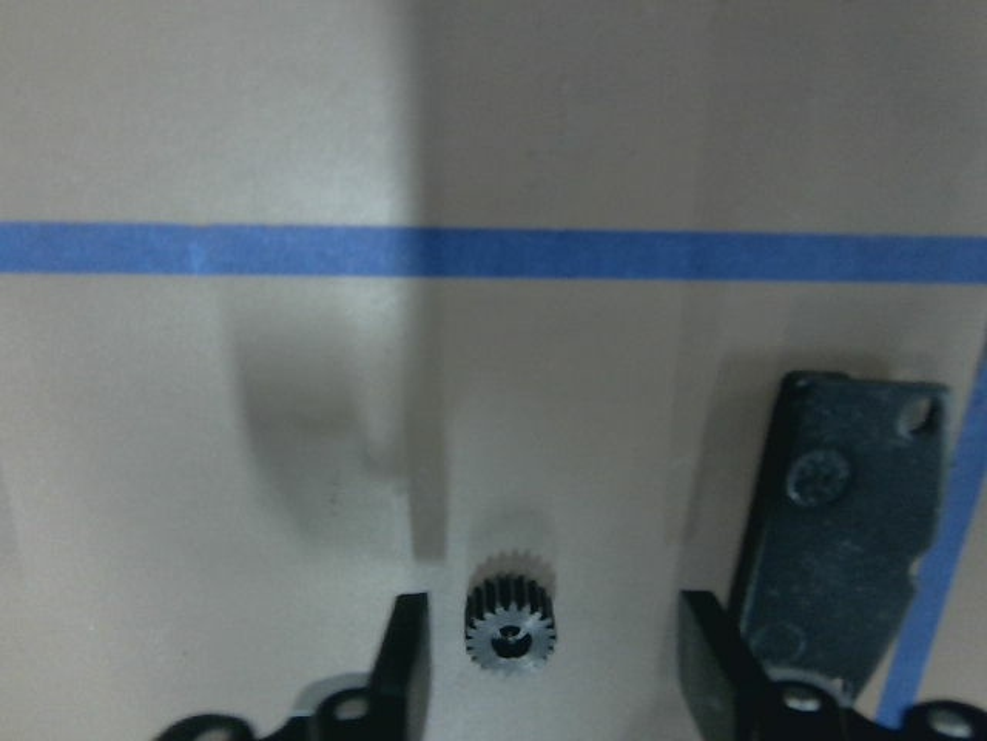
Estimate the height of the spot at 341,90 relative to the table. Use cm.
0.0 cm

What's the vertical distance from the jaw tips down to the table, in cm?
2.6 cm

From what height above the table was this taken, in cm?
15.6 cm

